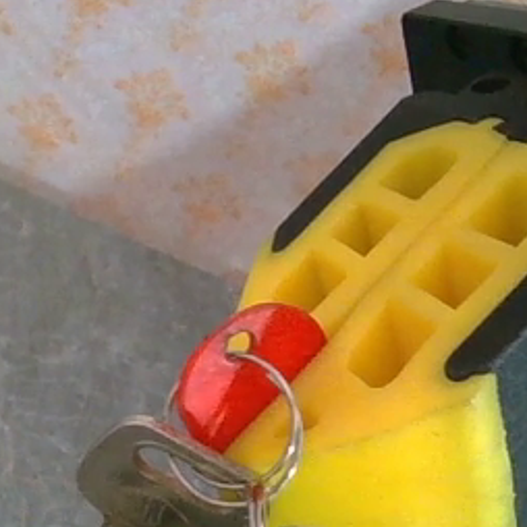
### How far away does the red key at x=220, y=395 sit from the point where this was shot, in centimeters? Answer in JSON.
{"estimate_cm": 10.5}

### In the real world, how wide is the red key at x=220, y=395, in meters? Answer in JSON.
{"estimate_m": 0.012}

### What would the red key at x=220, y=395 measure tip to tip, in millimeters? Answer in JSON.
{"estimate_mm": 21}

